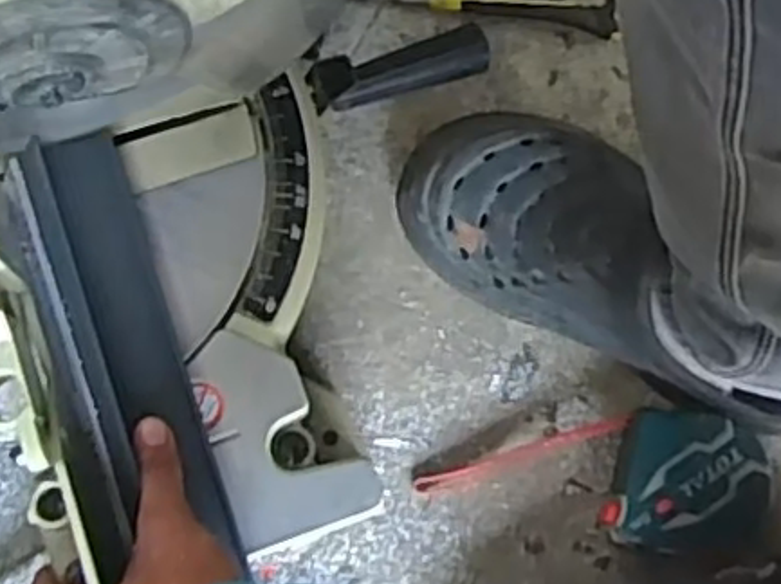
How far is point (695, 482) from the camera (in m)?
0.582
